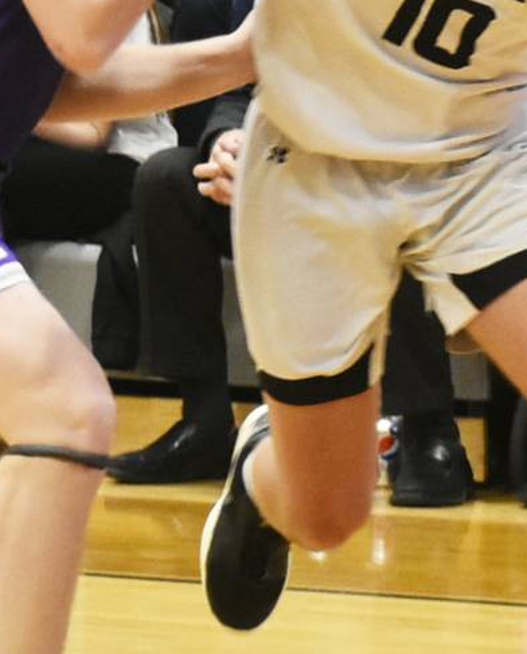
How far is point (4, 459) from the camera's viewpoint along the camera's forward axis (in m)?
5.75

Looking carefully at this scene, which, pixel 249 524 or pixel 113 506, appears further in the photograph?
pixel 113 506

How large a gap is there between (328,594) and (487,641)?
729mm

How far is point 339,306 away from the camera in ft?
21.5

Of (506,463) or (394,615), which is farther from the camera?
(506,463)

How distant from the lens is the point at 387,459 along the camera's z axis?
1076 centimetres

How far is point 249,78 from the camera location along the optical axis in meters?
6.70

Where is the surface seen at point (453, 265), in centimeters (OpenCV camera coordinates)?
(27, -9, 632)

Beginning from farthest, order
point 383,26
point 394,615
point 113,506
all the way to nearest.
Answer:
point 113,506
point 394,615
point 383,26

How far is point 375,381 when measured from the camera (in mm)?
6663

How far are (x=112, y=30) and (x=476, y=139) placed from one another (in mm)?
1052

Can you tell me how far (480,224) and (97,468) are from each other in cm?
89

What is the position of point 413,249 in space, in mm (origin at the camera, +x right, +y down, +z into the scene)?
(216, -111, 6477)

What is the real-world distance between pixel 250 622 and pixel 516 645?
0.68m

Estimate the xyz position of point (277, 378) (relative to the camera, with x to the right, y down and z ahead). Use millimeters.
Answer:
(21, 76, 6642)

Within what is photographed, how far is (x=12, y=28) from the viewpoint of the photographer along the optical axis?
238 inches

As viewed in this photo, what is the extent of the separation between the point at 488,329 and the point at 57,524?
832mm

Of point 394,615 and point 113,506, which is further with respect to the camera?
point 113,506

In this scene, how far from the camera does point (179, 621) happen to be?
8.21 metres

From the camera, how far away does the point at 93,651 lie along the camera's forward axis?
770cm

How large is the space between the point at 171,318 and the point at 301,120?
441 cm

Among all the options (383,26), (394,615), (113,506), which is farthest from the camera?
(113,506)

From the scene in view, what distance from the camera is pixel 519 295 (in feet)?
20.2
